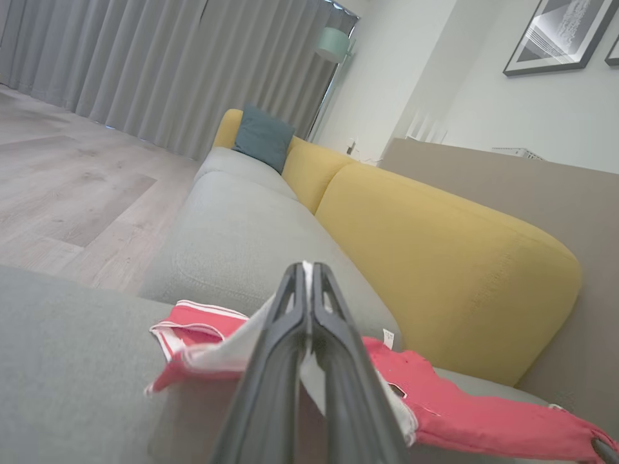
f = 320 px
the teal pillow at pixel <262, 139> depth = 2661 millimeters
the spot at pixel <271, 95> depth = 3505 millimeters
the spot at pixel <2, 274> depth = 332 millimeters
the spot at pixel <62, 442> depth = 195 millimeters
